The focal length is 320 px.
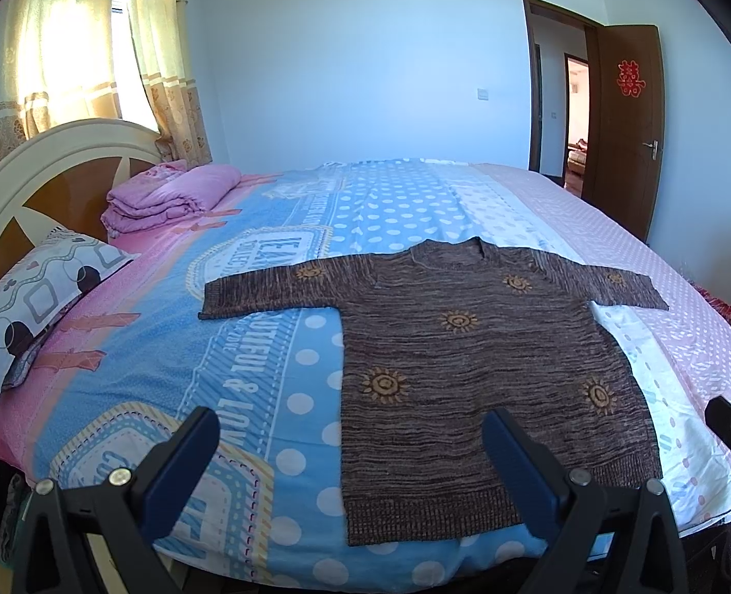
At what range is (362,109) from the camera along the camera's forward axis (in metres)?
2.059

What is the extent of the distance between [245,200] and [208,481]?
1018 millimetres

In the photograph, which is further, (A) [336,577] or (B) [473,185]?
(B) [473,185]

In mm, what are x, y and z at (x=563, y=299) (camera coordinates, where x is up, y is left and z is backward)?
(2, -339, -462)

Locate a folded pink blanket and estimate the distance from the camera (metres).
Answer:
[167, 194], 0.939 metres

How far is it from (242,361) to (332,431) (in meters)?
0.163

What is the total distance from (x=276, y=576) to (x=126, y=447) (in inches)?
8.90

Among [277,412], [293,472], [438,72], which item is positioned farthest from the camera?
[438,72]

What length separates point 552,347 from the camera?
1.219 ft

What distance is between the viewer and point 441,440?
0.286 m

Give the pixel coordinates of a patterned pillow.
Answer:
(37, 307)

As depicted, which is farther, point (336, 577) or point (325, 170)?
point (325, 170)

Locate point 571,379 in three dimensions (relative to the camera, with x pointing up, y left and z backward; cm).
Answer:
(-9.7, -26.2, -32.6)

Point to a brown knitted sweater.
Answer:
[480, 359]

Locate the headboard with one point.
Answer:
(22, 185)

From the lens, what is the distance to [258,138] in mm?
2148

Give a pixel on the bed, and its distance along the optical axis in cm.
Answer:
(161, 359), 38.4 cm

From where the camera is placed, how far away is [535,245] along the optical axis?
63.3cm

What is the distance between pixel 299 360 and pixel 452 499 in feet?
0.811

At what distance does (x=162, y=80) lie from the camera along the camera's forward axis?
1.056 meters

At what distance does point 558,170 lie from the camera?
11.825 ft

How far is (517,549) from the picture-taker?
0.636ft
